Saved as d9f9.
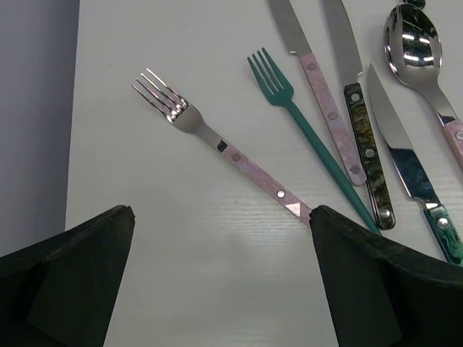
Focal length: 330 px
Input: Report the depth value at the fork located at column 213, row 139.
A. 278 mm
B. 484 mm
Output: A
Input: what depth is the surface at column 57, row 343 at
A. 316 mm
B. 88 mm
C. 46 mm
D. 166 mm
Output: B
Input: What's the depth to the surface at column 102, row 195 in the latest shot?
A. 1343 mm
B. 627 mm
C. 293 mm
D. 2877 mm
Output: C
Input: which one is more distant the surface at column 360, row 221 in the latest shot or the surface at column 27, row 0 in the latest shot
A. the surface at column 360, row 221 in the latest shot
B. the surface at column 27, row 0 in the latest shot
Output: B
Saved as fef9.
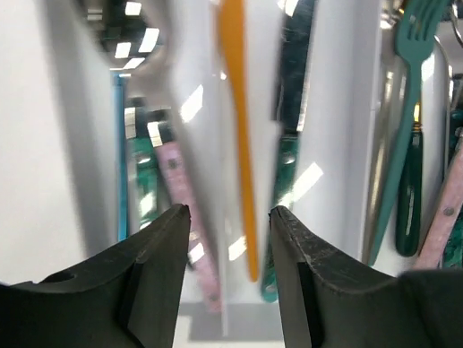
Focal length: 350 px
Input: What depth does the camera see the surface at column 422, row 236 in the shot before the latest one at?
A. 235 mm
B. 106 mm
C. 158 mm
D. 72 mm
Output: A
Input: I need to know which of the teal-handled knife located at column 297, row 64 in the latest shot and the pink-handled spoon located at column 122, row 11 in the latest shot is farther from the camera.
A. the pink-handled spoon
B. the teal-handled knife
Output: B
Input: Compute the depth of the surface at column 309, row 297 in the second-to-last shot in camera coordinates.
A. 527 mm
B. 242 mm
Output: B
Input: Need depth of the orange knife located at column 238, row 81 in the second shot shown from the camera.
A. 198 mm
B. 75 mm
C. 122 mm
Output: A
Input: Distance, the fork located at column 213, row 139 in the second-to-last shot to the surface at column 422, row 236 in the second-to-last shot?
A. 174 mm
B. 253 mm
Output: A
